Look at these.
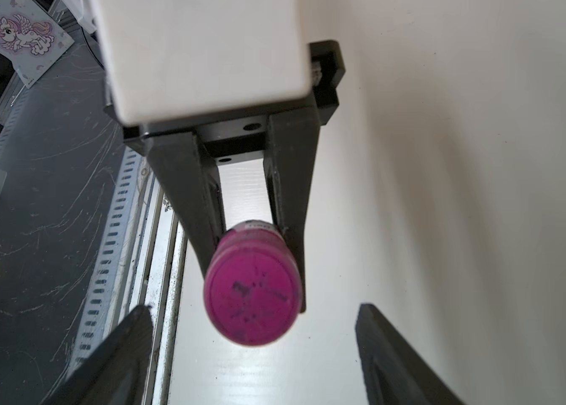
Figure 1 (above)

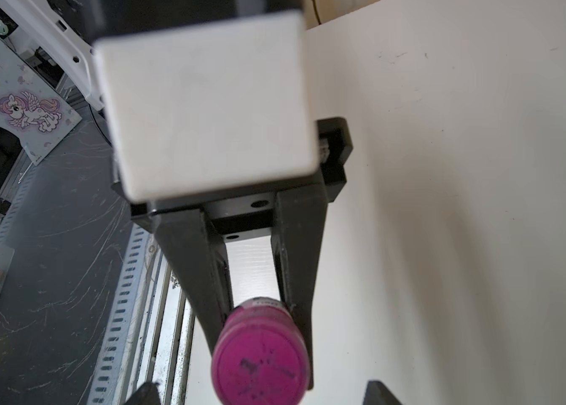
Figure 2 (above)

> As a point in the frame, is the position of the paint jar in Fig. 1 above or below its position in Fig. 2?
Above
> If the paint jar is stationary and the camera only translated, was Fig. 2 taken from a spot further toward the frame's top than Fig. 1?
Yes
